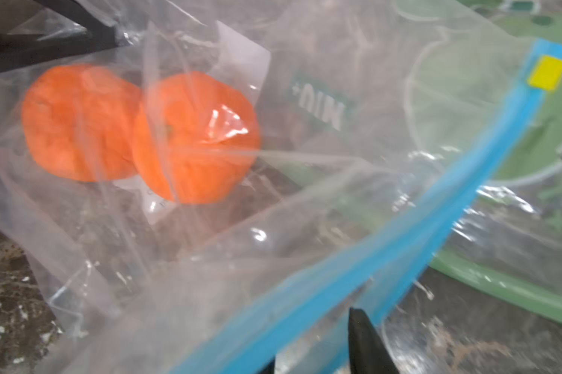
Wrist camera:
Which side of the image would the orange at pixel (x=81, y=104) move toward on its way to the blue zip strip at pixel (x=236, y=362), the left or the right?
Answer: Right
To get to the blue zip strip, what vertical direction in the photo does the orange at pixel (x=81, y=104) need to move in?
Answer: Down
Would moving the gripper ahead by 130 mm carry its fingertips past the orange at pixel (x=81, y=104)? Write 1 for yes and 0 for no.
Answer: 1
